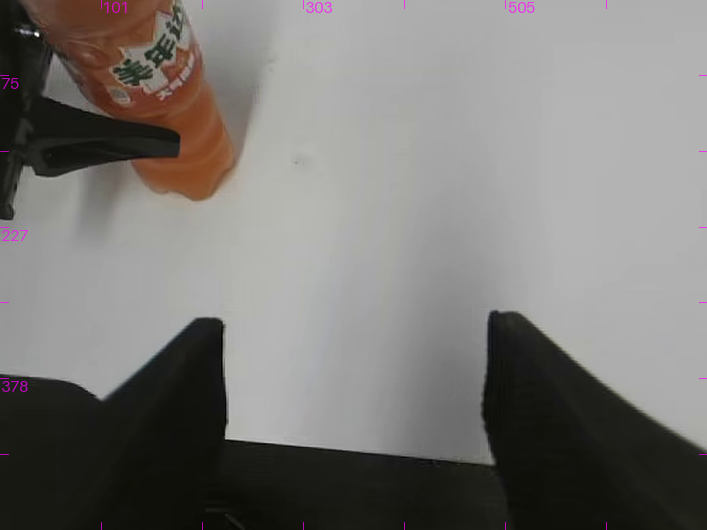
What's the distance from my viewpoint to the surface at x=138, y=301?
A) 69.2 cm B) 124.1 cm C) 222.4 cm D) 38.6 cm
D)
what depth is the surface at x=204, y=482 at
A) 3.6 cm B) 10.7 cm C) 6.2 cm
B)
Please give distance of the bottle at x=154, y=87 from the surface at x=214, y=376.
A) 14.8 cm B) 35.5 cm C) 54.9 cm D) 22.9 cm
D)
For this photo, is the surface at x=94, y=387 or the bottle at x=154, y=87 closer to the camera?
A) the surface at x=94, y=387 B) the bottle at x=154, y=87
B)
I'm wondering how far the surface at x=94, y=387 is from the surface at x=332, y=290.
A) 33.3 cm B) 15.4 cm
B)
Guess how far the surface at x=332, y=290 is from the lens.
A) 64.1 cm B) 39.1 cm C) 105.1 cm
B)
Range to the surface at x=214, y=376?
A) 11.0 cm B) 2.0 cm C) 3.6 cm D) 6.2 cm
A)
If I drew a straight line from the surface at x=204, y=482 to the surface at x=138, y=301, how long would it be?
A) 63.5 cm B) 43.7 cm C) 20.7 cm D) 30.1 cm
D)
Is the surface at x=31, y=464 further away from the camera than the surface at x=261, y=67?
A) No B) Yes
A)
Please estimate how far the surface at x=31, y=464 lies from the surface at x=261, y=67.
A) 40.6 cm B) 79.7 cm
A)
